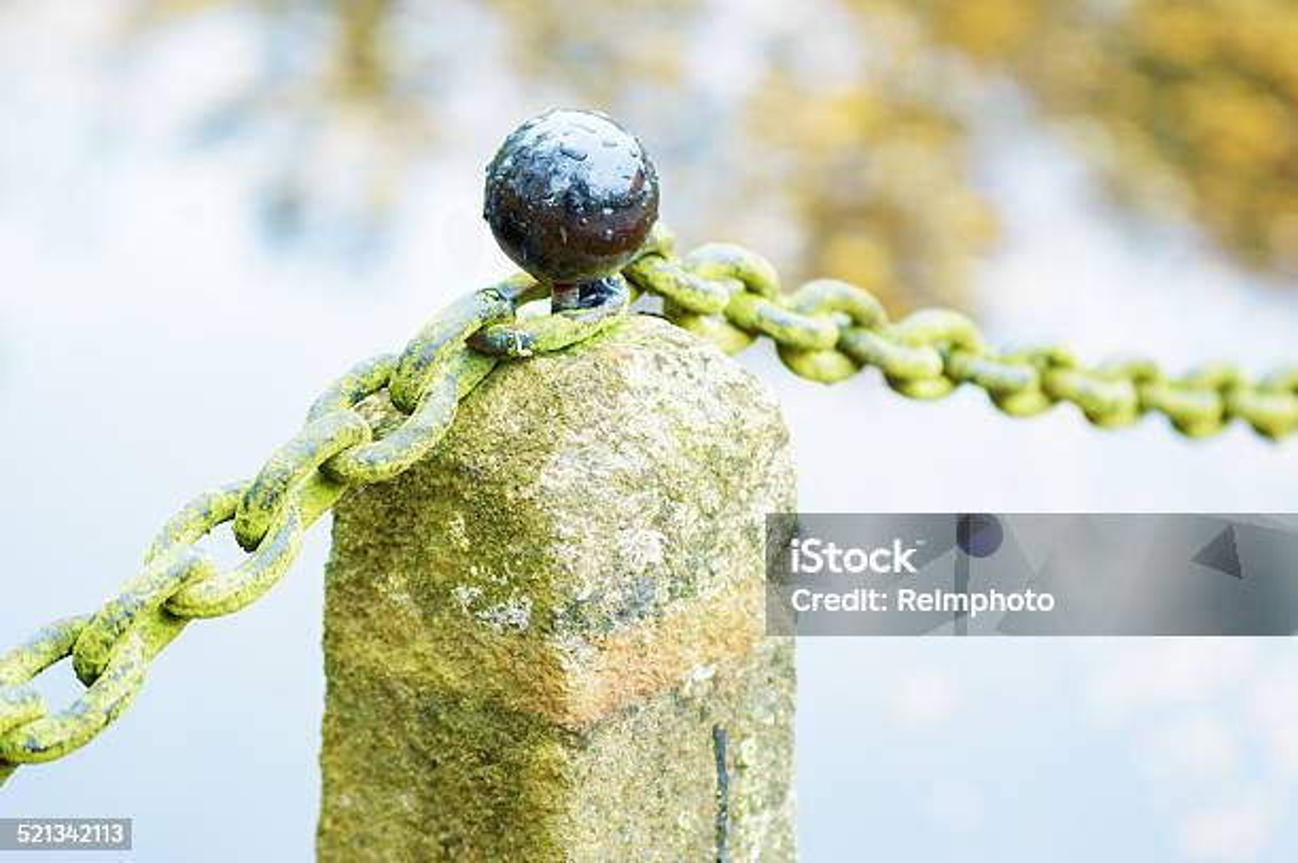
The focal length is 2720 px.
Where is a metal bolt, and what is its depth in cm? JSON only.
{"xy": [571, 202], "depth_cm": 110.7}
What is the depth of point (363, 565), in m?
1.117
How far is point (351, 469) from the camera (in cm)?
105.3
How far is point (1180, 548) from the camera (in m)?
1.493
